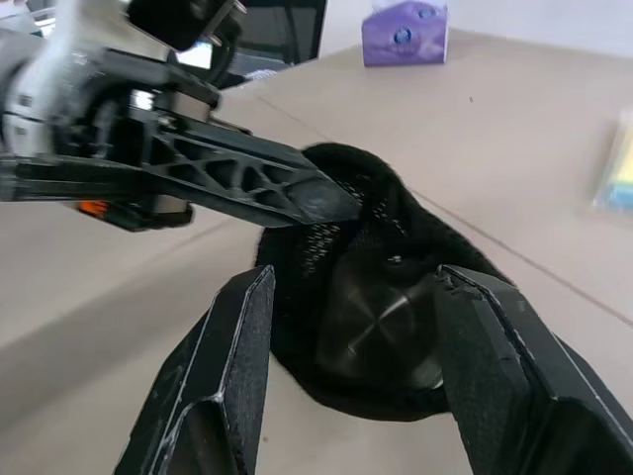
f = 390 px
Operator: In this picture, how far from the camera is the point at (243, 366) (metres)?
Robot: 0.068
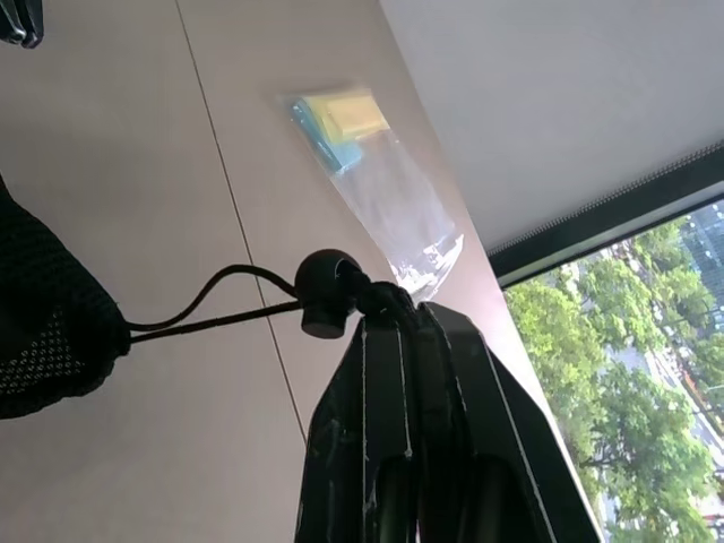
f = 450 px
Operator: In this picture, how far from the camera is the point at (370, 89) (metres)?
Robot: 0.560
